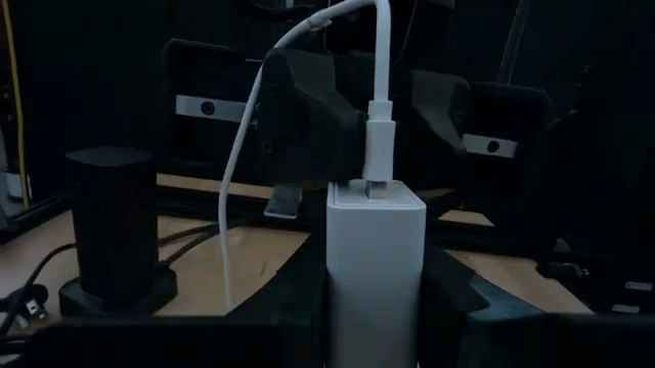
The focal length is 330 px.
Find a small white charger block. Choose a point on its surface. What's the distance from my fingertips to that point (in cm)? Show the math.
Where the fingertips would meet: at (360, 245), depth ≈ 11.0 cm
Small white charger block: at (376, 226), depth ≈ 7.6 cm
Forward = object depth - fingertip depth = 7.6 - 11.0 = -3.4 cm
Right of the fingertips ≈ 0.0 cm
Down from the fingertips ≈ -1.0 cm
Total distance = √(forward² + right² + down²) = √((-3.4)² + 0.0² + (-1.0)²) = 3.5 cm
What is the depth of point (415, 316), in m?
0.08
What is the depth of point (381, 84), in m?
0.09
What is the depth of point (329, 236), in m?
0.08
